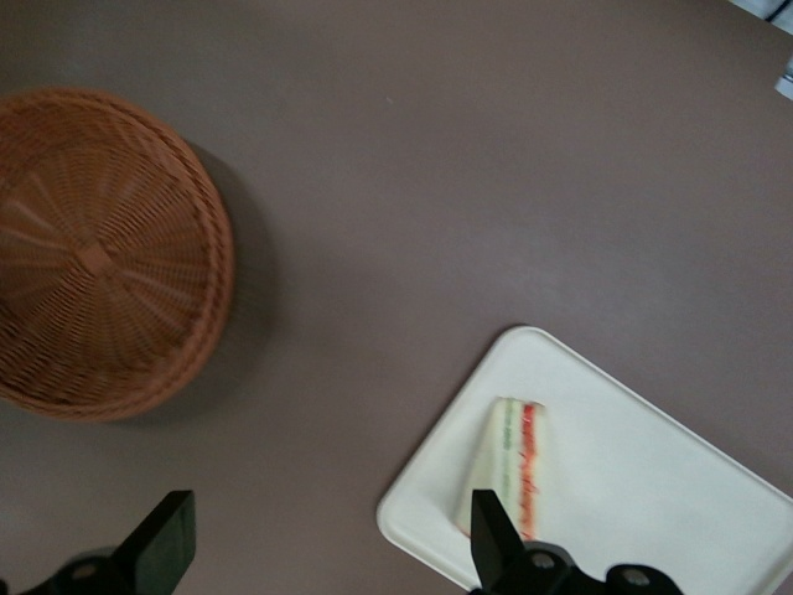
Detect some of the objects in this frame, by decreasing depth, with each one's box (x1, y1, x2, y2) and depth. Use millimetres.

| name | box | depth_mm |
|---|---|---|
| white tray | [378, 327, 793, 595] | 477 |
| brown wicker basket | [0, 89, 233, 420] | 454 |

